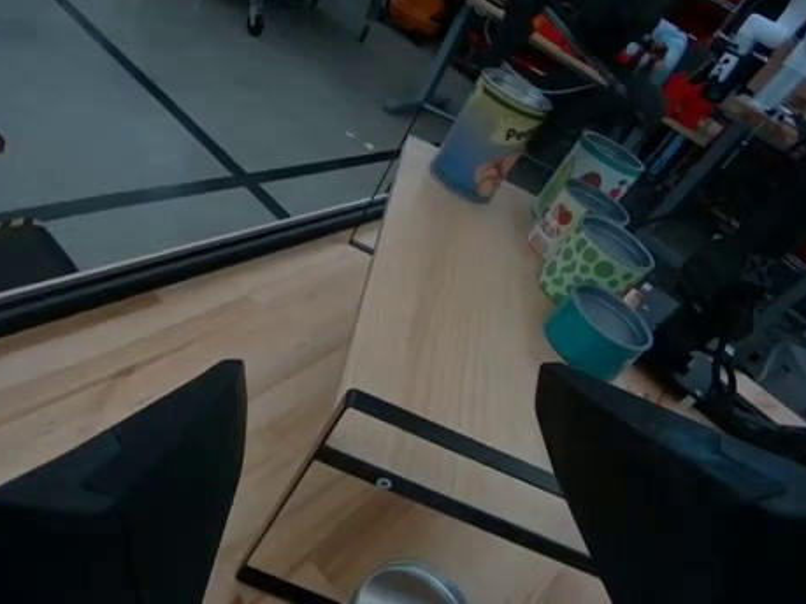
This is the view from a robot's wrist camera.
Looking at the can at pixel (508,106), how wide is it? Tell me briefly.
The can at pixel (508,106) measures 6.6cm across.
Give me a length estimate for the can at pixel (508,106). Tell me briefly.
The overall length of the can at pixel (508,106) works out to 11.1cm.
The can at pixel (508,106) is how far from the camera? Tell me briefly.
Relative to the camera, the can at pixel (508,106) sits at a depth of 46.9cm.
